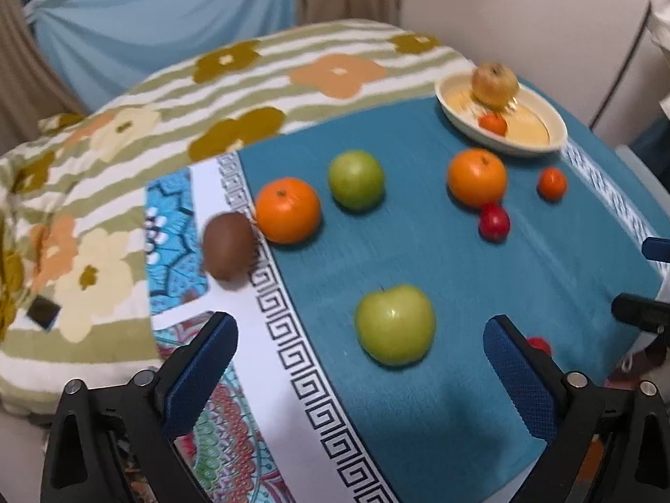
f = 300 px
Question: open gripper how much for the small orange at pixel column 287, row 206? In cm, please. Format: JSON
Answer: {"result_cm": 5.5}

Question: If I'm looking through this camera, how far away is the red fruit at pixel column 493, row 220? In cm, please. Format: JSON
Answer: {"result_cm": 24.7}

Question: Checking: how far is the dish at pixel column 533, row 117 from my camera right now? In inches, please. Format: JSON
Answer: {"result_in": 15.1}

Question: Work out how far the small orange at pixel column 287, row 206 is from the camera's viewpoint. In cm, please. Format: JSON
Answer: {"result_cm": 23.1}

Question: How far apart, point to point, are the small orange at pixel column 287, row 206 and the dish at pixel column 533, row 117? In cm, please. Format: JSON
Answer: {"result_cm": 39.4}

